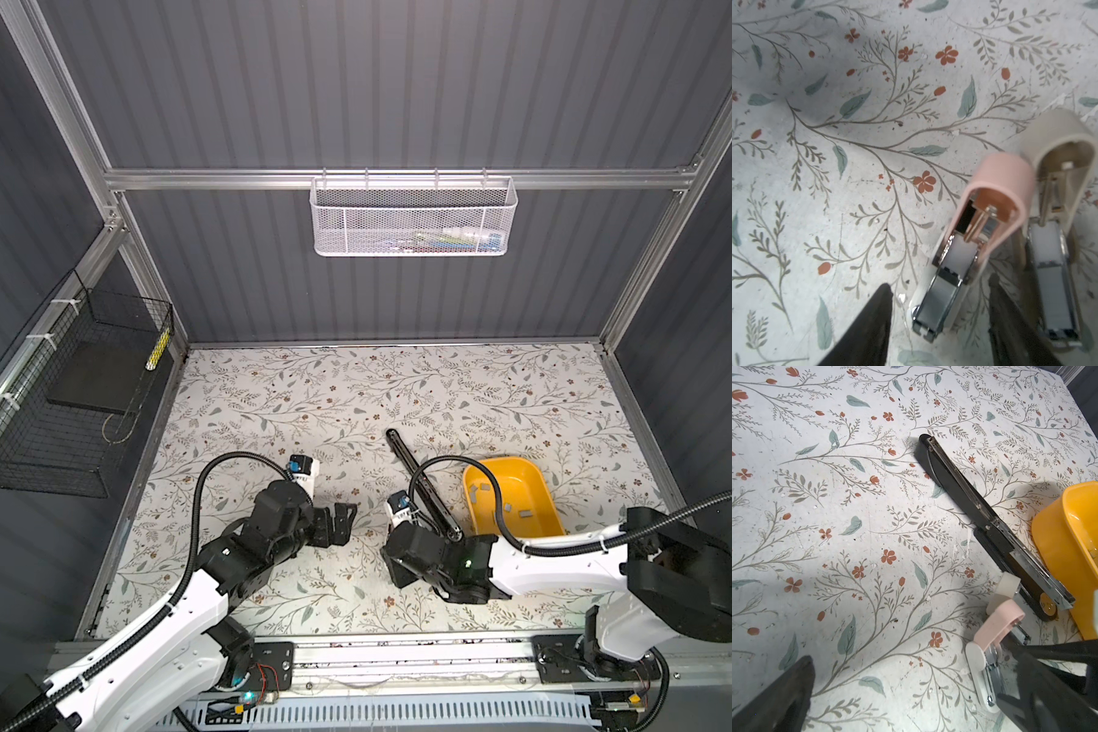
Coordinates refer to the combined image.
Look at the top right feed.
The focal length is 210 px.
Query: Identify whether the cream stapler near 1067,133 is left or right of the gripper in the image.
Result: Going by the photo, right.
